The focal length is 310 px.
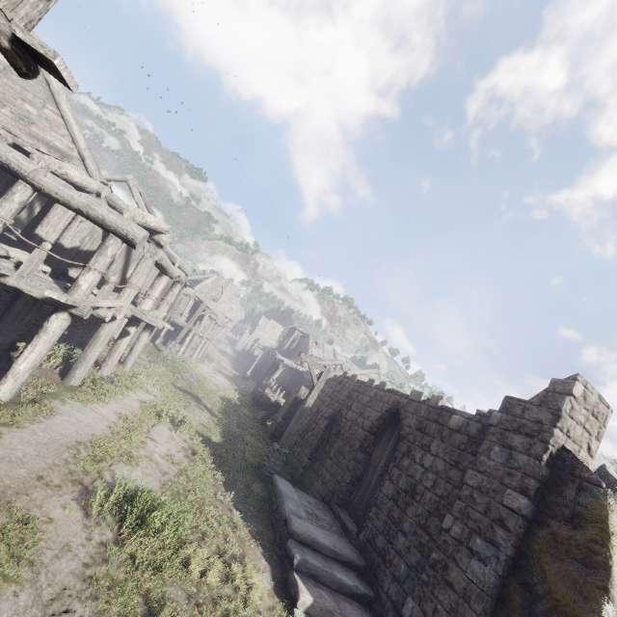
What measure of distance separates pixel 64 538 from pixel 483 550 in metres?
7.06

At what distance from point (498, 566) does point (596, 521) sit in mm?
1781

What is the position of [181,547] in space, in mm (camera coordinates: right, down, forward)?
(-2442, 4595, 5941)

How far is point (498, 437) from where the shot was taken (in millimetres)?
6859

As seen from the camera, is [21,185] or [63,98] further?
[63,98]

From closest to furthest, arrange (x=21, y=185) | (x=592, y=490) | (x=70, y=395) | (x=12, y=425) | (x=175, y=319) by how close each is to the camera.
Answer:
(x=592, y=490) → (x=12, y=425) → (x=21, y=185) → (x=70, y=395) → (x=175, y=319)

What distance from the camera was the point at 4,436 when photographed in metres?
5.44

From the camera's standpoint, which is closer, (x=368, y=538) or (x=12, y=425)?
(x=12, y=425)

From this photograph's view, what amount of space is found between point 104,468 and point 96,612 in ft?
9.41

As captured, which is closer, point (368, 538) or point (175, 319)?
point (368, 538)

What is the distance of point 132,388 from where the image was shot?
1120 cm

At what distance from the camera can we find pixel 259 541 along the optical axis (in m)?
7.67

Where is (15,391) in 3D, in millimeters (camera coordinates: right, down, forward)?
(-6583, 1876, 6941)

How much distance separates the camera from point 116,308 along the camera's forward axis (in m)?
9.28

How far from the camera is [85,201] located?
775cm

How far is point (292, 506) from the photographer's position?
8789mm

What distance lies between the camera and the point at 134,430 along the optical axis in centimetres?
848

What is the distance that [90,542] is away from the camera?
183 inches

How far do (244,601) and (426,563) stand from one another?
397cm

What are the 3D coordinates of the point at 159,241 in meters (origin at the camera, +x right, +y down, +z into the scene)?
(-4.99, -2.24, 10.33)

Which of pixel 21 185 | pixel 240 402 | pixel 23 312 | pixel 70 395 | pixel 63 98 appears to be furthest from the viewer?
pixel 240 402

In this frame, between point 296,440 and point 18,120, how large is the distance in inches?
652

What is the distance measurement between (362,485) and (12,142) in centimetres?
1418
